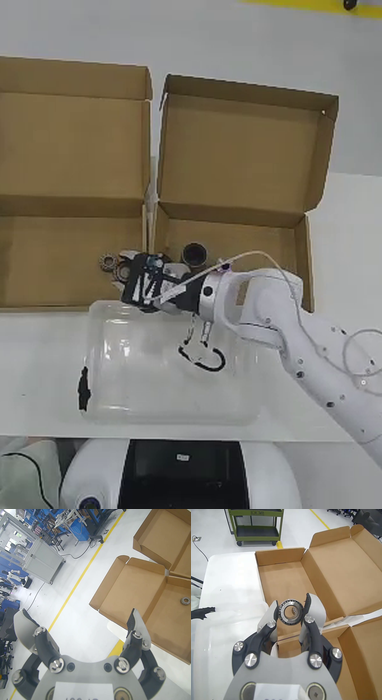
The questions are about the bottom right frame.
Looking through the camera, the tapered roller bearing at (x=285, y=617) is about one hundred twenty-one millimetres away.
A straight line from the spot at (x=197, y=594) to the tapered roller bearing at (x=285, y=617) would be six hundred thirty-nine millimetres long.
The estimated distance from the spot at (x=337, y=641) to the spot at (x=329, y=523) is two thousand six hundred twenty-three millimetres.
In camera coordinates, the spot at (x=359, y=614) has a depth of two hundred twelve millimetres.
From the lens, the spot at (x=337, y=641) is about two hundred seventy-three millimetres away.
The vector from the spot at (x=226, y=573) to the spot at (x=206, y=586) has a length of eighty-seven millimetres.
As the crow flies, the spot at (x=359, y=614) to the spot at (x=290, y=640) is one hundred eighty-seven millimetres.
